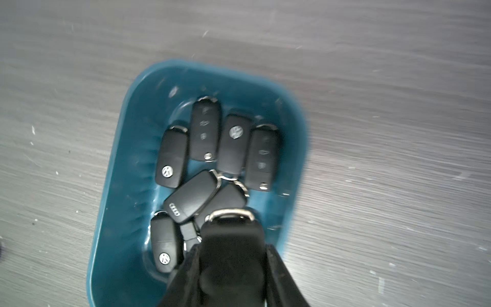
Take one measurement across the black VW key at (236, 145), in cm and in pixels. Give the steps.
Physical span ≈ 2.9 cm
Opposite edges: (220, 142), (246, 148)
Span in pixels = √((246 − 220)² + (148 − 142)²) = 27 px
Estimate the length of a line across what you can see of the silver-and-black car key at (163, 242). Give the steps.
Physical span ≈ 3.6 cm
Opposite edges: (151, 244), (182, 240)
Span in pixels = √((182 − 151)² + (244 − 240)²) = 31 px
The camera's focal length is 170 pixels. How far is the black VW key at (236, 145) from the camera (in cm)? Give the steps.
Distance = focal length × physical span / span in pixels = 170 × 2.9 / 27 = 18.3 cm
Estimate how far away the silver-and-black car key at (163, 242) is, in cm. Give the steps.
Distance = focal length × physical span / span in pixels = 170 × 3.6 / 31 = 19.7 cm
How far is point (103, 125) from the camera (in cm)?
23.2
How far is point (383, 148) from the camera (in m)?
0.186
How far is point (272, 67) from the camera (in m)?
0.201
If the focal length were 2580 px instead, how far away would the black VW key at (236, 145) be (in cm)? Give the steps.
Distance = focal length × physical span / span in pixels = 2580 × 2.9 / 27 = 277.1 cm
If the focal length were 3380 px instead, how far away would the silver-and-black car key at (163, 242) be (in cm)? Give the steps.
Distance = focal length × physical span / span in pixels = 3380 × 3.6 / 31 = 392.5 cm
